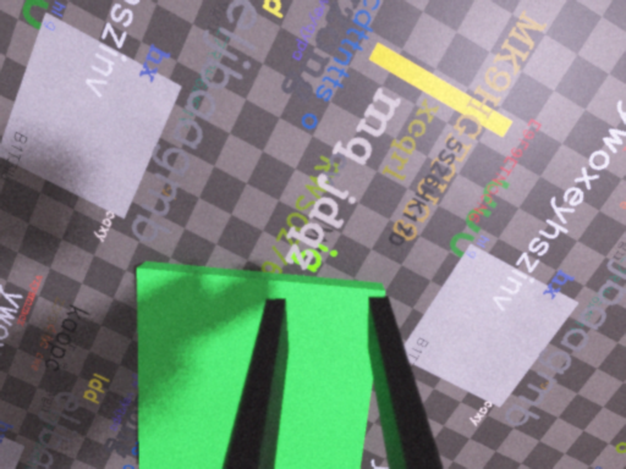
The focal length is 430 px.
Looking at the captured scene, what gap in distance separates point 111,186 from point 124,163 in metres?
0.010

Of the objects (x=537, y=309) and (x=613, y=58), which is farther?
(x=537, y=309)

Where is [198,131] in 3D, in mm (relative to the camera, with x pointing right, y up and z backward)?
(-42, 38, -159)

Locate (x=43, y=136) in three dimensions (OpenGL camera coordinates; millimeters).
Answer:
(-100, 37, -160)

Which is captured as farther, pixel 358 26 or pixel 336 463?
pixel 336 463

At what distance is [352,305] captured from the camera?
166 millimetres

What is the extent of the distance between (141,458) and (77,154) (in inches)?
5.11

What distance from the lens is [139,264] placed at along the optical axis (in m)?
0.172

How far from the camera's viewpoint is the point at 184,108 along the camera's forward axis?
0.516 feet

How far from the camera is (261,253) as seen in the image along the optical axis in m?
0.171

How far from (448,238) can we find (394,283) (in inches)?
1.08

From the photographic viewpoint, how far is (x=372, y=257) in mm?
170

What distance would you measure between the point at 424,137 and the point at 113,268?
13.2 cm

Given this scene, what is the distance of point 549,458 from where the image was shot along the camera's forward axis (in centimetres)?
19.3

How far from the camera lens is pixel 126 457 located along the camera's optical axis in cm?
19.6

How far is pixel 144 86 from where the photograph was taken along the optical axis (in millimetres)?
155

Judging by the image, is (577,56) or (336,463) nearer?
(577,56)
